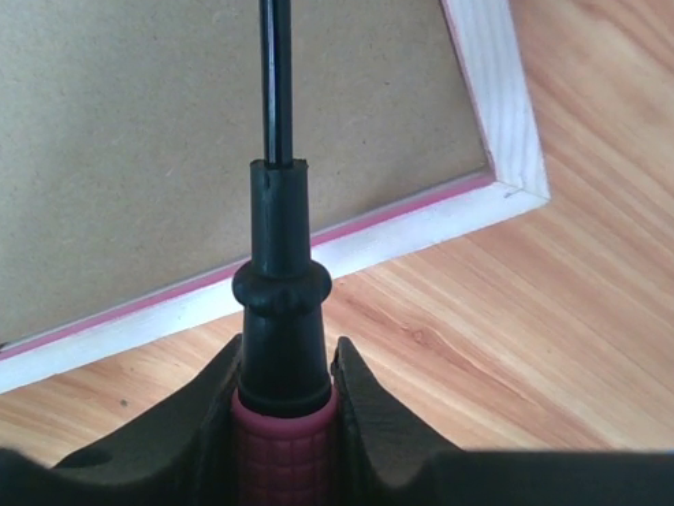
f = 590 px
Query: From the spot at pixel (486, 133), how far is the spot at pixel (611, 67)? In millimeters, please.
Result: 43 millimeters.
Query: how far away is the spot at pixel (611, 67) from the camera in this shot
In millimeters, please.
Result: 177 millimeters.
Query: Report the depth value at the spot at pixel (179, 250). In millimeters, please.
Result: 197 millimeters.
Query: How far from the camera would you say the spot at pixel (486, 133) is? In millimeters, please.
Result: 172 millimeters.
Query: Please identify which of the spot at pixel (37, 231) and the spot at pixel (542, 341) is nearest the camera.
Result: The spot at pixel (37, 231).
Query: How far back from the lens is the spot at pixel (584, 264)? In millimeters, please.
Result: 217 millimeters.
